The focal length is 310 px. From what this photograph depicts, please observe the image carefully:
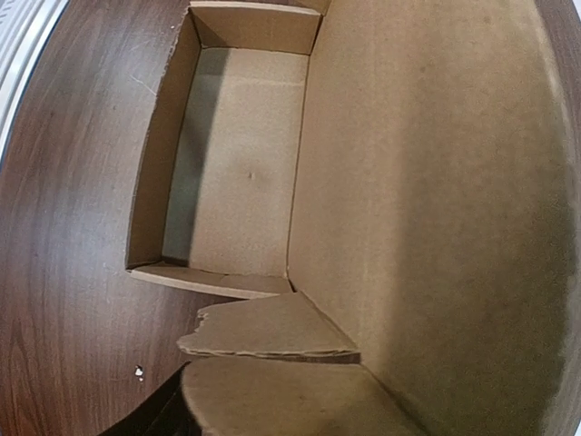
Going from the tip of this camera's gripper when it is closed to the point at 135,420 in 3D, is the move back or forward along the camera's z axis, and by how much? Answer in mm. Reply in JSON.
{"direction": "back", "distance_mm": 37}

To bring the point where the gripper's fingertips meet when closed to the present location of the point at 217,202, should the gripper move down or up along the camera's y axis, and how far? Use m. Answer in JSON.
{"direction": "up", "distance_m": 0.064}

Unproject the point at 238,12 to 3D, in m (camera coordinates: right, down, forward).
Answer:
(-0.038, -0.138, 0.175)

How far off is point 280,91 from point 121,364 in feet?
0.795

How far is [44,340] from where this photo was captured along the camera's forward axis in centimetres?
18.2

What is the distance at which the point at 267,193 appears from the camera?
0.699 feet

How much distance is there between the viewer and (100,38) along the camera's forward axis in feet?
0.708

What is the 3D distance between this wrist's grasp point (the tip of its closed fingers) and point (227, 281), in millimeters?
106

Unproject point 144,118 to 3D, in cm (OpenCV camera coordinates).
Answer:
(-11.9, -7.7, 21.6)

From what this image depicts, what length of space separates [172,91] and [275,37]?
0.087 metres

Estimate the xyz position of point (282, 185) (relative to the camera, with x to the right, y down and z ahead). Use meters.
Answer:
(-0.009, -0.021, 0.215)

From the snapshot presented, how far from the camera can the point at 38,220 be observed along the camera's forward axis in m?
0.195

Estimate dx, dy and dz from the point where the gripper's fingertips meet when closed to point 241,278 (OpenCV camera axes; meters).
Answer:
(-0.037, -0.014, 0.103)

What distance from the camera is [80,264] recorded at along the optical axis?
198 mm

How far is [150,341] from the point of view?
19.7 centimetres

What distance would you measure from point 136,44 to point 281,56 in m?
0.134

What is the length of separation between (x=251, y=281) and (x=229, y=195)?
0.061 m

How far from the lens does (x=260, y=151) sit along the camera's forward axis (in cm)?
21.5

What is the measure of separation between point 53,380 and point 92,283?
10.1 centimetres

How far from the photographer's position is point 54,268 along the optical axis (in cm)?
19.3

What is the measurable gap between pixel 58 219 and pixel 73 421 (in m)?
0.175

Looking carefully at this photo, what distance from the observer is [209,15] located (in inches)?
7.02
